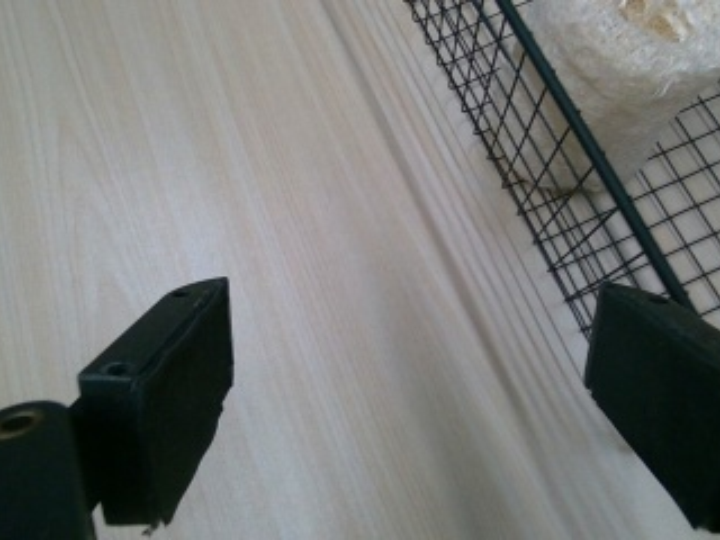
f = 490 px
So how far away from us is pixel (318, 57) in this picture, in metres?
Somewhere near 0.230 metres.

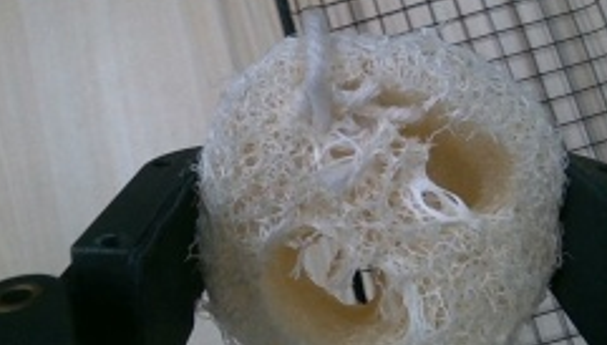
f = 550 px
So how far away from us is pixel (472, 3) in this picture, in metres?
Somewhere near 0.264 metres.

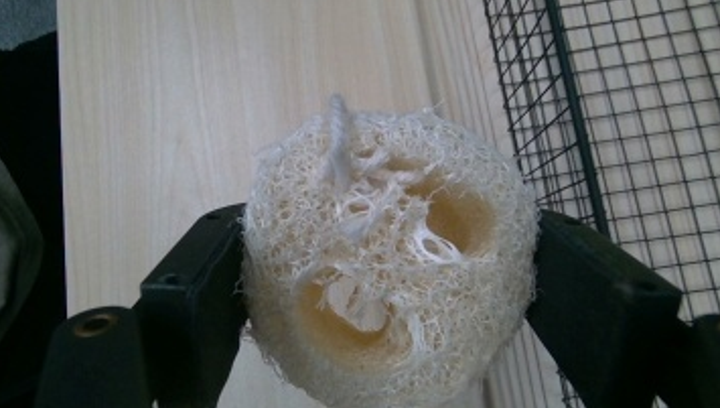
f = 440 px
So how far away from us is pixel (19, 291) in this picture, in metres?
Somewhere near 0.320 metres.

